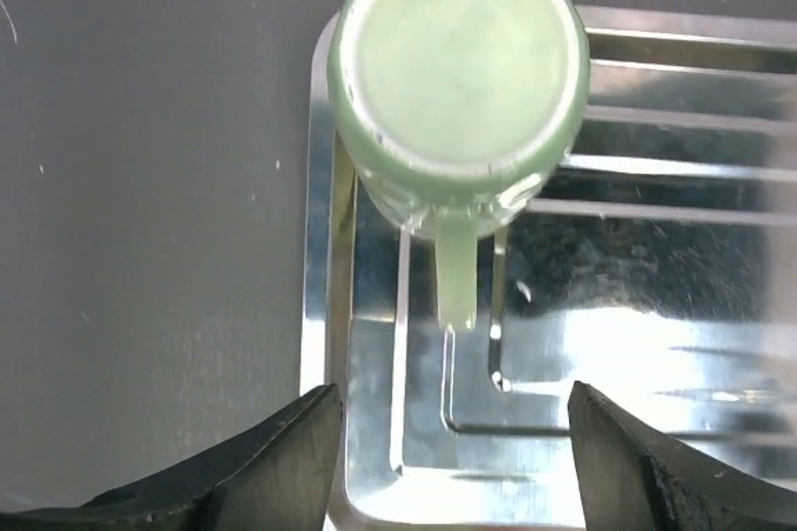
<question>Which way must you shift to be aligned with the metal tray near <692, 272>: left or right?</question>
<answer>right</answer>
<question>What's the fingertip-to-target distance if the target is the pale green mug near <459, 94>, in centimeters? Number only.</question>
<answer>8.9</answer>
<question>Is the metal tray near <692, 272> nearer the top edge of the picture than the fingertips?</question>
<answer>yes</answer>
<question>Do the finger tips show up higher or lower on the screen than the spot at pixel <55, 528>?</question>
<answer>higher</answer>
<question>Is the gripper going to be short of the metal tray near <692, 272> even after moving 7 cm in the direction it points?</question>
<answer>yes</answer>
